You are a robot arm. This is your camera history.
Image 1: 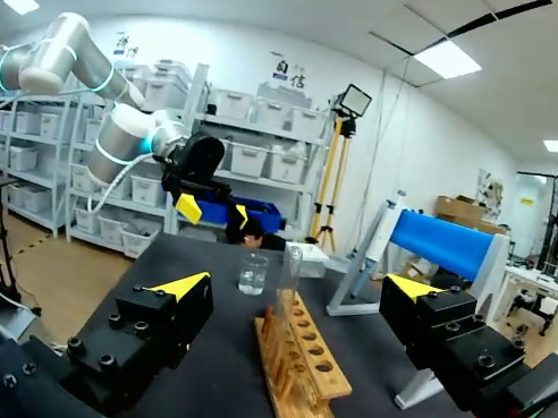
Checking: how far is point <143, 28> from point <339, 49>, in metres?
2.40
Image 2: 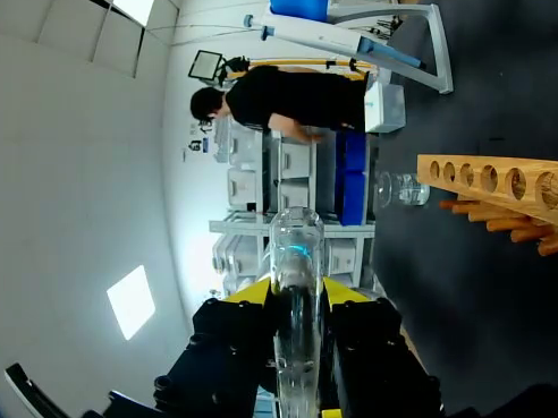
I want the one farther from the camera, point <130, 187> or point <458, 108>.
point <130, 187>
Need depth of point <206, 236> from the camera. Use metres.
2.64
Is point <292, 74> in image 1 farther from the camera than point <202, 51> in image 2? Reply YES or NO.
YES
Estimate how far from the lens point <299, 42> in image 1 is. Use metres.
2.24
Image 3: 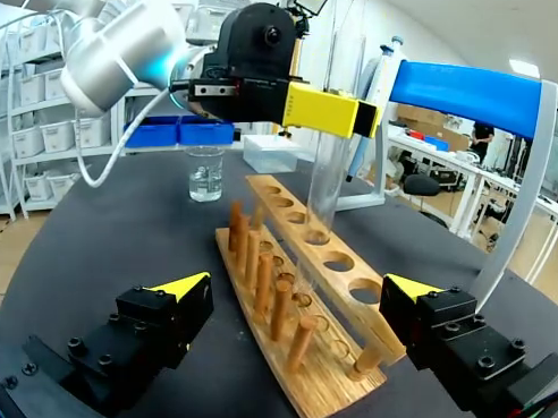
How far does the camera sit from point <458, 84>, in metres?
0.19
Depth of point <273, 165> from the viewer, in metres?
0.55
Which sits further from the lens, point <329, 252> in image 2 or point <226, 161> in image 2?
point <226, 161> in image 2
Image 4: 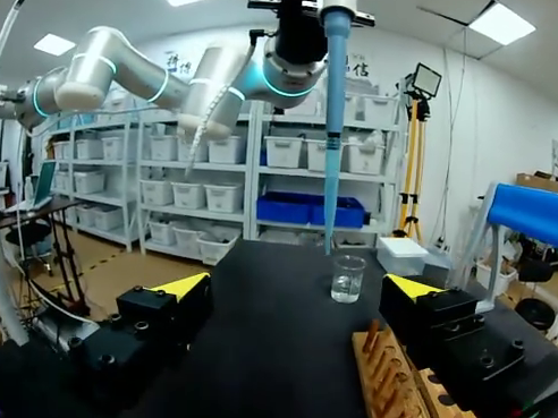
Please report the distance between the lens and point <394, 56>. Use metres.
1.98
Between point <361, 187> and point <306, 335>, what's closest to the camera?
point <306, 335>
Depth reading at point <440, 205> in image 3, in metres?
2.55
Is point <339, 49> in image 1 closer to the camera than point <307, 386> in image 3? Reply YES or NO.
NO
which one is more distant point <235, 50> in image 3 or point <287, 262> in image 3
point <287, 262> in image 3
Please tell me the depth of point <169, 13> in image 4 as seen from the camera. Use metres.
1.77
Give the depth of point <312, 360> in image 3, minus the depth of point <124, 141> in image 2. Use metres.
-1.68
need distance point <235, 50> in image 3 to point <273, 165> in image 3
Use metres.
0.39
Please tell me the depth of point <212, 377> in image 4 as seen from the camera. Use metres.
0.25
